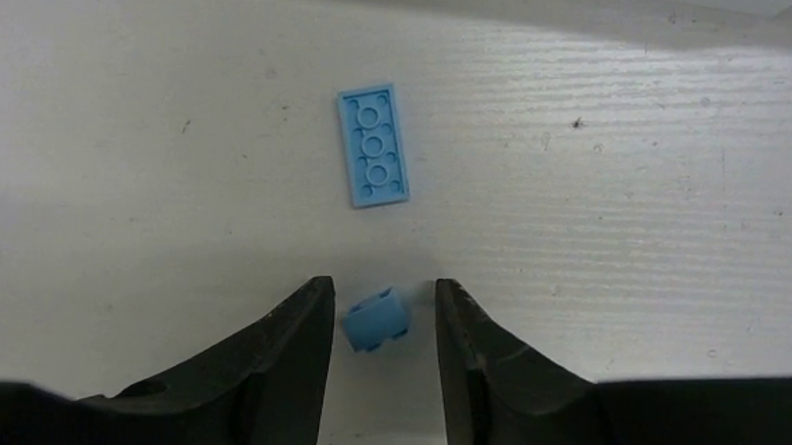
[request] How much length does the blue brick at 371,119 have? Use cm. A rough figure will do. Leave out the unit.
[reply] 3
